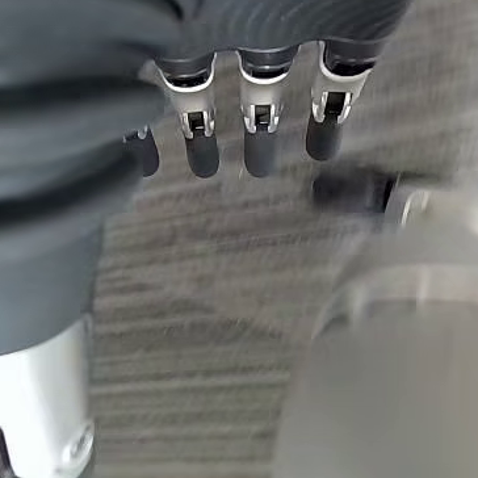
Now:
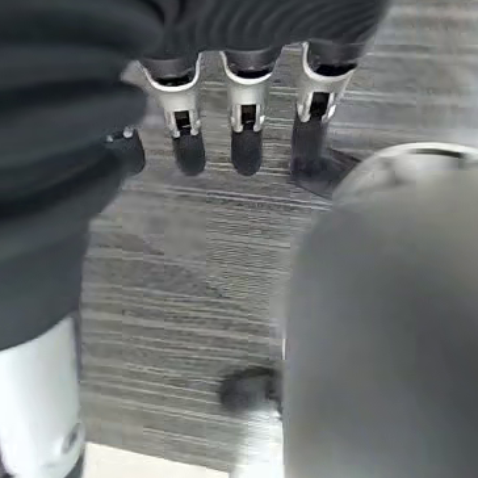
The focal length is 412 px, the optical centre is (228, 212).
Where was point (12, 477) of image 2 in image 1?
on the gripper
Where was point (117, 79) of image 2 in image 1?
on the gripper
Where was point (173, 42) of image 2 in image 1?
on the gripper
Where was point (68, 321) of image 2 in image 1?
on the gripper
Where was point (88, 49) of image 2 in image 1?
on the gripper
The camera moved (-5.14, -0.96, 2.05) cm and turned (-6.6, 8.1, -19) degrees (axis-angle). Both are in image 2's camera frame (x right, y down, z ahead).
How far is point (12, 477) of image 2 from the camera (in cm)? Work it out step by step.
Same point in image 1: it moves with the camera, so can't triangulate
Estimated depth ≈ 8.0 cm
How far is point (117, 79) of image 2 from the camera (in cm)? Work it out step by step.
Same point in image 1: it moves with the camera, so can't triangulate
Estimated depth ≈ 6.9 cm
